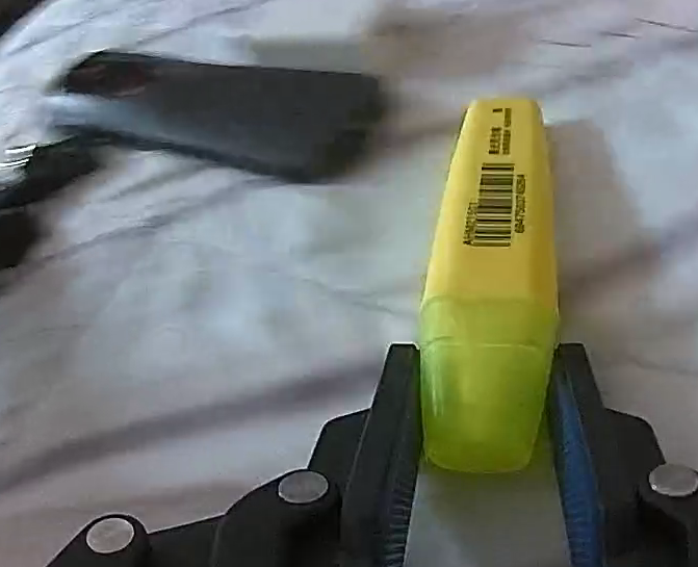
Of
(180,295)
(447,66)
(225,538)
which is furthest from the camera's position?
(447,66)

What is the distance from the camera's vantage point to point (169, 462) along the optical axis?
12.4 cm

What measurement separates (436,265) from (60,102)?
0.18m

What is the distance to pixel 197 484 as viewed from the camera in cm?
11.9

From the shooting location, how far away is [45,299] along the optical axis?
0.17 metres

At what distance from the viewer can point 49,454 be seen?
134 mm

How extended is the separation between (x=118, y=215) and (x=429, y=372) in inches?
4.54

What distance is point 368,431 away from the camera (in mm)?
91

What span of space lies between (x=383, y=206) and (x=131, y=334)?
0.227 ft

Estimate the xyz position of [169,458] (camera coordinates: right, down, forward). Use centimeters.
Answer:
(-3.8, 3.6, 12.5)

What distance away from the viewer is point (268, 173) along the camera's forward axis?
0.17 metres

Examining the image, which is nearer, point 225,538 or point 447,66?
point 225,538

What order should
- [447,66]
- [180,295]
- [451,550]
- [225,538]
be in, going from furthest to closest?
[447,66] → [180,295] → [451,550] → [225,538]

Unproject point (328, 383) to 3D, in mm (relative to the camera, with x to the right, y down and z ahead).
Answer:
(-4, 20, 126)

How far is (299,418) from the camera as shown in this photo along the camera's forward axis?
0.12 m

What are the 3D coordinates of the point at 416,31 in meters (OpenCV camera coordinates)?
(0.021, -0.085, 0.205)

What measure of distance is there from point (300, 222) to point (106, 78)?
0.12 m

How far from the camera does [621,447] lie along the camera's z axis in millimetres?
81

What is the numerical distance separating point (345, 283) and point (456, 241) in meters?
0.03

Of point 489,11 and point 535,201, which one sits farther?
point 489,11

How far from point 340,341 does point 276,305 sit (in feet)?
0.06

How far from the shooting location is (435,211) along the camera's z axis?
0.488 ft

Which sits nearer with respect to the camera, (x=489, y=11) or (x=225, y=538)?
(x=225, y=538)
